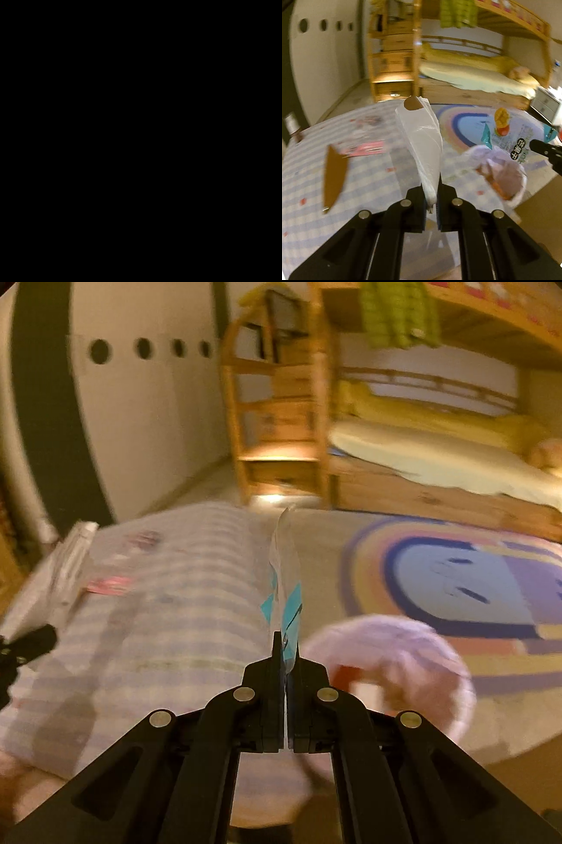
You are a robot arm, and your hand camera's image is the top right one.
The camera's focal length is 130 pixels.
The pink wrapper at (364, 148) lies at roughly 254 millimeters from the camera.
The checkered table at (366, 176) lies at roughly 203 millimeters from the camera.
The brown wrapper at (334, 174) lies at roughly 196 millimeters from the camera.
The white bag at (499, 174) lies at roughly 474 millimeters from the camera.
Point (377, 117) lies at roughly 346 millimeters from the camera.
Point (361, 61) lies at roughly 2002 millimeters from the camera.
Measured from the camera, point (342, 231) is 46 millimeters away.
